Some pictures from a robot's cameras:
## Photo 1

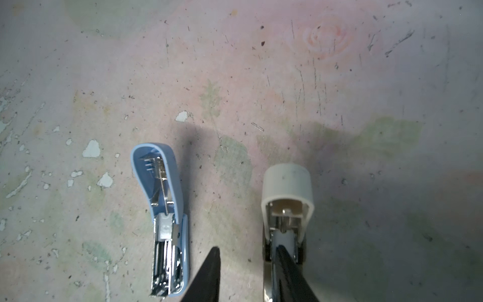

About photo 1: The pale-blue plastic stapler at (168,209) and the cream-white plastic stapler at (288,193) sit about 0.106 metres from each other.
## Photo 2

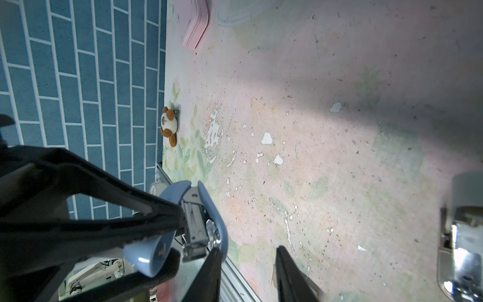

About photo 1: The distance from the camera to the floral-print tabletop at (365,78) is 0.135 metres.
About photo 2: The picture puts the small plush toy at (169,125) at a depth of 0.485 metres.
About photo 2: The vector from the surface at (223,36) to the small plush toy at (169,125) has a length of 0.274 metres.
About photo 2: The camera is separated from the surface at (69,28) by 0.440 metres.
